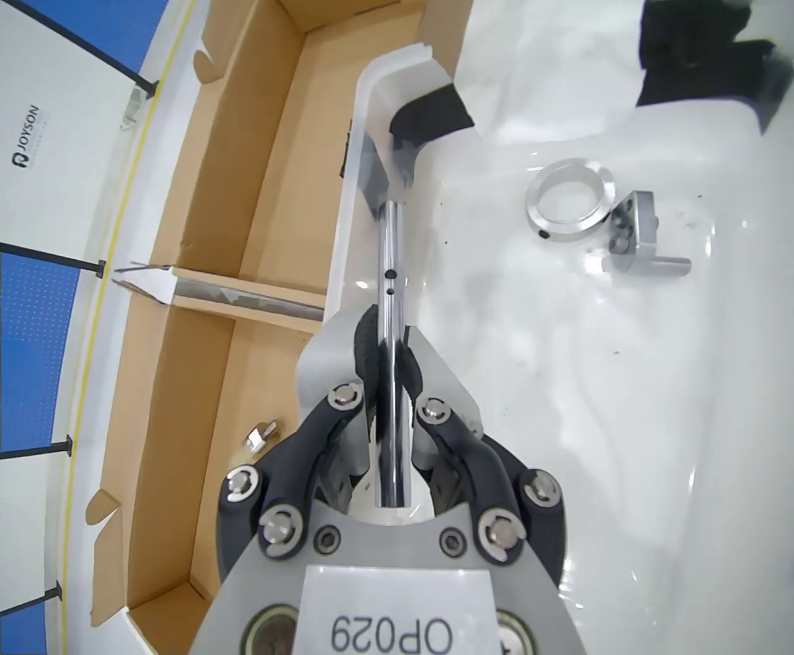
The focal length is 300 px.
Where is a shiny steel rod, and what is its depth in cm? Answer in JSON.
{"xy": [392, 490], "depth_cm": 11.5}
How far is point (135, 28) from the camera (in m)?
1.90
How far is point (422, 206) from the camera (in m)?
0.23
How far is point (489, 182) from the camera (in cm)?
20.8
